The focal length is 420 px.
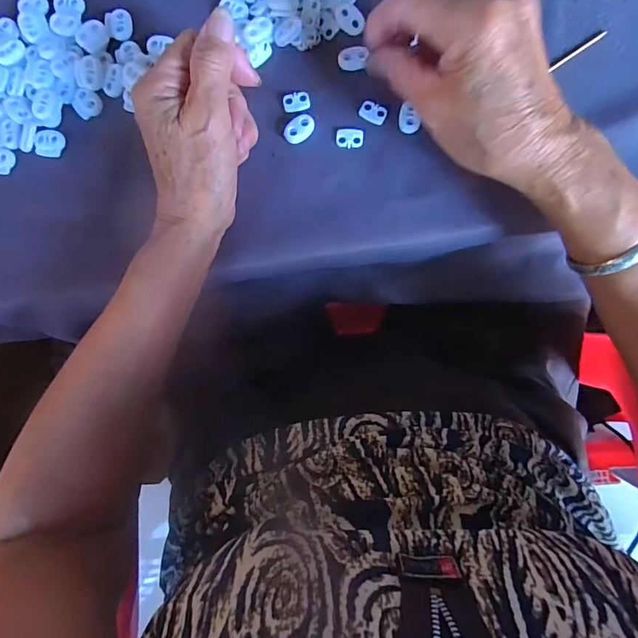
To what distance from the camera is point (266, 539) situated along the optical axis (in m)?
0.211

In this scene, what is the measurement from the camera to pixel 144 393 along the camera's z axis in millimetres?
274

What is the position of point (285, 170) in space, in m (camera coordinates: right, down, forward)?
(-0.023, -0.105, 0.291)

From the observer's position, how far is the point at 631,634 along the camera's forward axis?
0.170m

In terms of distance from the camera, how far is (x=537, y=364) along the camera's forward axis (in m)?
0.375

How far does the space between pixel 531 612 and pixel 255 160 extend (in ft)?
0.934

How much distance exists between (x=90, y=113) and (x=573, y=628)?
15.78 inches

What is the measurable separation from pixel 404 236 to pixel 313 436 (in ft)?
0.493

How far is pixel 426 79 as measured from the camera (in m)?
0.232

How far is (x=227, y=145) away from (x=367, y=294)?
19.6 centimetres

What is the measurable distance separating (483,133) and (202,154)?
0.150m

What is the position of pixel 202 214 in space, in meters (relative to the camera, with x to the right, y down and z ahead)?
(-0.067, -0.061, 0.237)

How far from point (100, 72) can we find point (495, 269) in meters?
0.341

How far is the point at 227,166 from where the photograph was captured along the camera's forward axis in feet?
0.782

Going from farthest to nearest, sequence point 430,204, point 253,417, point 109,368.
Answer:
point 253,417
point 430,204
point 109,368

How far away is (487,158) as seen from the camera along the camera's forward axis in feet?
0.738

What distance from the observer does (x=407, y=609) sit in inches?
6.83

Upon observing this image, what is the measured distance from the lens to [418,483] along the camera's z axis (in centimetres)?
23.4

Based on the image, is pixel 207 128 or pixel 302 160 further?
pixel 302 160

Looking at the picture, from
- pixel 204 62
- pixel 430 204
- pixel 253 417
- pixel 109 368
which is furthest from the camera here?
pixel 253 417

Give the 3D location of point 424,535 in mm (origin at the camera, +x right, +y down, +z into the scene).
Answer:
(50, 103, 205)

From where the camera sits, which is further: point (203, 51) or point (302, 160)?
point (302, 160)

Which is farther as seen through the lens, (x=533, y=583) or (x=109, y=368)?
(x=109, y=368)
